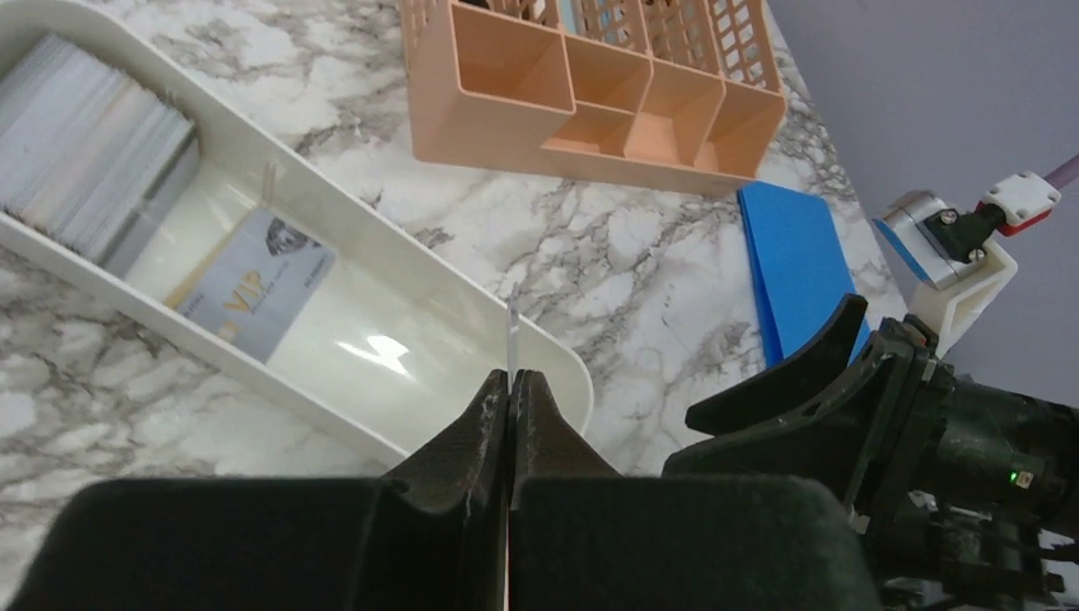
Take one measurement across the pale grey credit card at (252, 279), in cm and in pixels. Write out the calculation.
Actual size ≈ 5.4 cm
Endpoints: (216, 255), (298, 311)
Size in the image = sqrt((298 - 216)^2 + (311 - 255)^2) = 99 px
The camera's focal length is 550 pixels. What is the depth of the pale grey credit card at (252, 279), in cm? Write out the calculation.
Distance = focal length * actual size / size in the image = 550 * 5.4 / 99 = 30.0 cm
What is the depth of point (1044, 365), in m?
0.64
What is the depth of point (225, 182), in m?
0.33
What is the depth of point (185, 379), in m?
0.30
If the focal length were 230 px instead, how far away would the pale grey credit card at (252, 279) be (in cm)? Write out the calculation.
Distance = focal length * actual size / size in the image = 230 * 5.4 / 99 = 12.5 cm
